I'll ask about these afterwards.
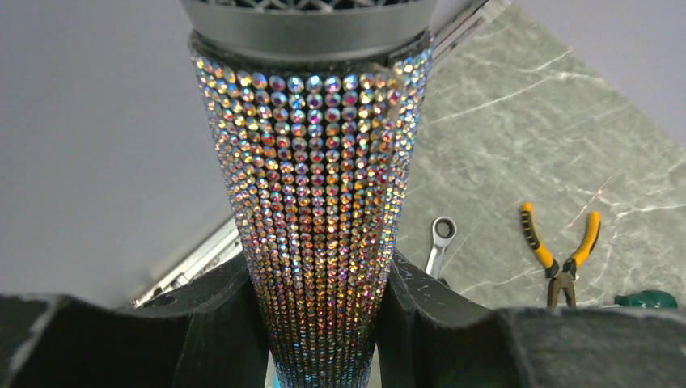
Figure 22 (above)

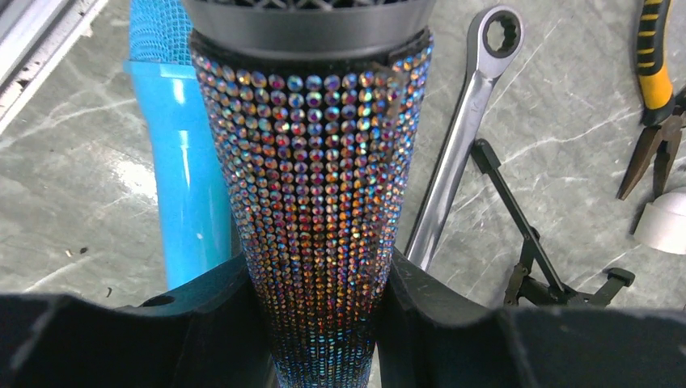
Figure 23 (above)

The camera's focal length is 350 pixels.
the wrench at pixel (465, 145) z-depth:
0.22 m
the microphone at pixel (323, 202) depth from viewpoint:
0.06 m
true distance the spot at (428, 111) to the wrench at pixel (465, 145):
0.03 m
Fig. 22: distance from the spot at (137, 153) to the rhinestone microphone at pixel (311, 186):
0.20 m
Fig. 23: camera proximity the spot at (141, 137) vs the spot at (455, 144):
the spot at (141, 137)
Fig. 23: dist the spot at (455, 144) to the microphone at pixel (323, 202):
0.18 m
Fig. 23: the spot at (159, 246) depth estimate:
0.20 m
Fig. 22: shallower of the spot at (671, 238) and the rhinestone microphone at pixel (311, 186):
the rhinestone microphone at pixel (311, 186)
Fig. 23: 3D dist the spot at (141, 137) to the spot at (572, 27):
0.27 m
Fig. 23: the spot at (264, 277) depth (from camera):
0.08 m
